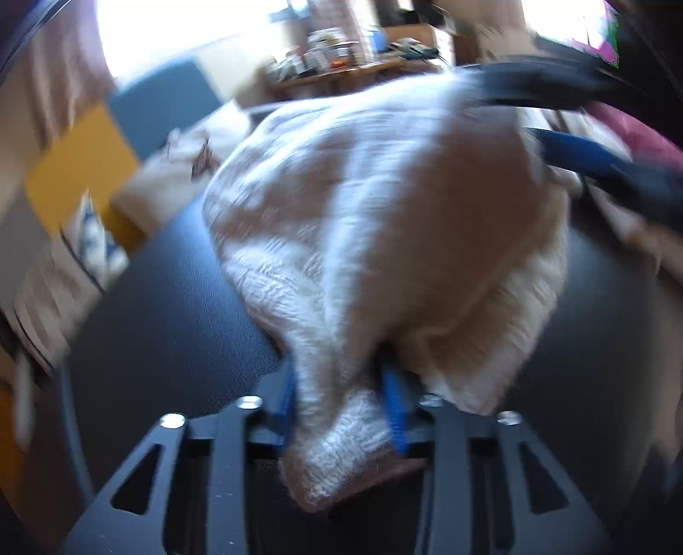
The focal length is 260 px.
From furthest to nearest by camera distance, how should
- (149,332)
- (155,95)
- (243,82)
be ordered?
(243,82) > (155,95) > (149,332)

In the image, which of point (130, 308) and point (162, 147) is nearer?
point (130, 308)

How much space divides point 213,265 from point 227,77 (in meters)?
1.150

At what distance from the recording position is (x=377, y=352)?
0.106 meters

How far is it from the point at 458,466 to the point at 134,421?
0.967 ft

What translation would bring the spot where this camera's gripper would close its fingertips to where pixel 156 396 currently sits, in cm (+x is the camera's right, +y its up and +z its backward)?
(-17.6, -7.6, -6.6)

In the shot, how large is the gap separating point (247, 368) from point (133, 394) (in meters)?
0.159

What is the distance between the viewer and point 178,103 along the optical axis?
25.24 inches

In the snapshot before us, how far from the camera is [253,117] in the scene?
77.7 cm

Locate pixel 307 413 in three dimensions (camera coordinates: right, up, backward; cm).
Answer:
(-1.1, -5.1, -9.5)

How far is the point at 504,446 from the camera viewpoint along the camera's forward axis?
0.174 ft

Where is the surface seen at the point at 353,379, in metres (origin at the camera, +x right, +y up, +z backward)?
(0.007, -0.039, -0.102)

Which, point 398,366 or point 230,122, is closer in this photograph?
point 398,366

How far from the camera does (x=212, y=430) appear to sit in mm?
65

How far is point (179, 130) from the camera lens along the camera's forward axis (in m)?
0.681

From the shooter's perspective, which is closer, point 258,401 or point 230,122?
point 258,401

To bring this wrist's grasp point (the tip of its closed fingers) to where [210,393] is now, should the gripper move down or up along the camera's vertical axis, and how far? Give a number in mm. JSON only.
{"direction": "down", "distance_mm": 57}

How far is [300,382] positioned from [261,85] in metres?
1.428

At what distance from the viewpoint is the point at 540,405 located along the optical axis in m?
0.116

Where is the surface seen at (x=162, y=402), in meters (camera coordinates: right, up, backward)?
(-0.164, -0.112, -0.191)

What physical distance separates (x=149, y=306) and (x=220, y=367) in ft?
0.563

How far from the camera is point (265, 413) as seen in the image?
0.240 ft

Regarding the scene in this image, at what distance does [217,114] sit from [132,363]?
2.911ft

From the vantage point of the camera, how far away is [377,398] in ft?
0.316

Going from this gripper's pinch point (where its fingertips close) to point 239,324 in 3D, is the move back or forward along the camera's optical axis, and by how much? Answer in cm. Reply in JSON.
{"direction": "forward", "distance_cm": 9.7}

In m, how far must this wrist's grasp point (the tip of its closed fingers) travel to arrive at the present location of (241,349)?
0.116

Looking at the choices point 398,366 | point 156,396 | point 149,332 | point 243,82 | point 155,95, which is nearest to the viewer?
point 398,366
